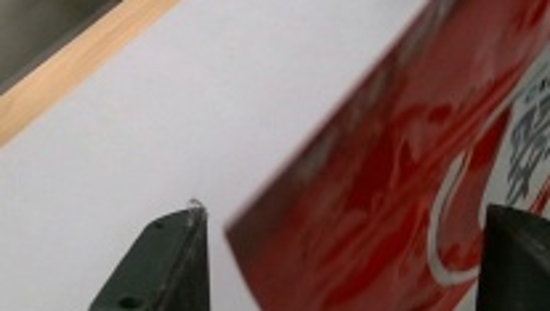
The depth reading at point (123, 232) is 33.1 cm.
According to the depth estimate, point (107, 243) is 32.8 cm from the camera.
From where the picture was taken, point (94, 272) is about 31.5 cm away.
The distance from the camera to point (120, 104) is 41.8 cm.
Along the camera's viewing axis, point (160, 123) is 39.3 cm out.
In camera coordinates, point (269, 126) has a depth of 37.0 cm.
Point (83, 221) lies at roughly 34.4 cm from the camera.
